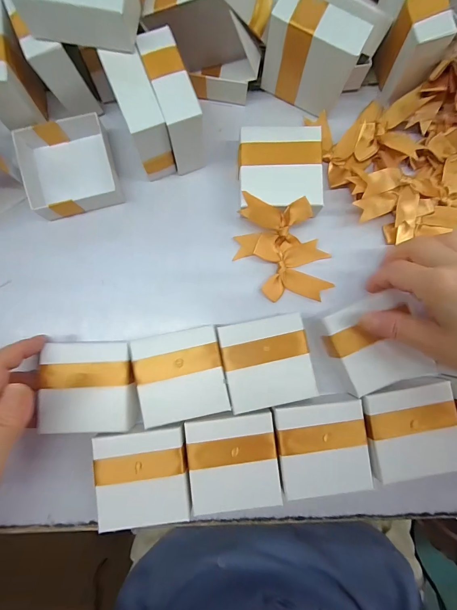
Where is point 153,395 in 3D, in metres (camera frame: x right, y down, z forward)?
(-0.059, 0.071, 0.243)

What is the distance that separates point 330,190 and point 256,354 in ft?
0.538

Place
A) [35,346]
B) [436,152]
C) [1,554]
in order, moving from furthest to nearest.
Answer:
[1,554]
[436,152]
[35,346]

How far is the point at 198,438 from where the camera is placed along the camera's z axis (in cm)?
24.3

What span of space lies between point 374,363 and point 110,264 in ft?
0.808

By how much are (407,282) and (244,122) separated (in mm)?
202

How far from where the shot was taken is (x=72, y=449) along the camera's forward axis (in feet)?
0.866

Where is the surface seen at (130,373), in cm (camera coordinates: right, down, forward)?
(-7.8, 5.4, 24.5)

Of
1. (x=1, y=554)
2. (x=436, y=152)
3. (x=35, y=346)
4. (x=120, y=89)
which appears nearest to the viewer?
(x=120, y=89)

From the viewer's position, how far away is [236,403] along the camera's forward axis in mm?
246

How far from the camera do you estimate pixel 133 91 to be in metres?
0.213

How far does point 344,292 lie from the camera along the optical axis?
0.912 ft

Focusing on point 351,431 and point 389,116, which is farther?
point 389,116

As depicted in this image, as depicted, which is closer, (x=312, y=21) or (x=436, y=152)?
(x=312, y=21)

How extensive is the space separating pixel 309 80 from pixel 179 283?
0.201 metres

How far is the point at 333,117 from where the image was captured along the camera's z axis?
308mm

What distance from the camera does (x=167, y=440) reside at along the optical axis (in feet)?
0.788

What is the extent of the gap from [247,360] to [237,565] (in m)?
0.198

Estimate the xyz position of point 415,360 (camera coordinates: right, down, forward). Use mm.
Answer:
(158, 47, 261)

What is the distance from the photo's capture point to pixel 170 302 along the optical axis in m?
0.277

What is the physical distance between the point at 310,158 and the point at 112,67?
16.3 centimetres

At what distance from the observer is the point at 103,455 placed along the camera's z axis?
9.37 inches

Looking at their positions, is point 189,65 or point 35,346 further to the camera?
point 189,65
